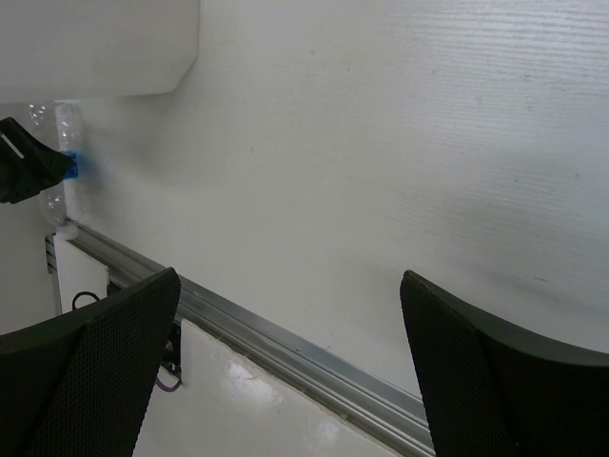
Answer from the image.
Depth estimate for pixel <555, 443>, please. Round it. Approximately 6 centimetres.
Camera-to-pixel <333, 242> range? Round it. Approximately 38 centimetres.
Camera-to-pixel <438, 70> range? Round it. Approximately 29 centimetres.
